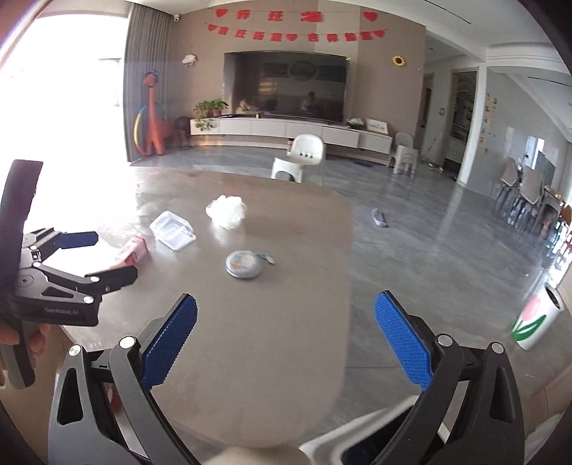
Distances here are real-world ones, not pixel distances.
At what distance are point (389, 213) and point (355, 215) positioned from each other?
1.060 feet

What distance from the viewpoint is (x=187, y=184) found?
62.6 centimetres

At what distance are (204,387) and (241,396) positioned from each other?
0.041 meters

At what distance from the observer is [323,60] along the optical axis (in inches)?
79.51

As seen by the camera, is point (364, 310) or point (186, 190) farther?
point (364, 310)

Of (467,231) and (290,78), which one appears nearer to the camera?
(467,231)

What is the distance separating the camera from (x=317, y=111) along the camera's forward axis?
7.861 ft

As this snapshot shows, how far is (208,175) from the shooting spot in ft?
2.266

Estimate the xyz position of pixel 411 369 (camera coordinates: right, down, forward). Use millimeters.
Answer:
(50, 53, 64)

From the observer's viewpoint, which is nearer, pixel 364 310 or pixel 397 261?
pixel 364 310

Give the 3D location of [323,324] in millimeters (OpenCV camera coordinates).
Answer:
(51, 117, 270)

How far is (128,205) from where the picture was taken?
49.5cm

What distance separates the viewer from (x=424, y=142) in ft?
11.456

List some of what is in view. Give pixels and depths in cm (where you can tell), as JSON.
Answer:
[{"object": "tulip", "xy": [534, 324]}, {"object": "round foil-lidded cup", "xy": [245, 264], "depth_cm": 33.7}]

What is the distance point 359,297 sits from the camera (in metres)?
0.826

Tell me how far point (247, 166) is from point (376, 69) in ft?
6.938

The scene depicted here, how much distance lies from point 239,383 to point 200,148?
3.120m

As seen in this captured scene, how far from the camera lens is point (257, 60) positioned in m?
2.102
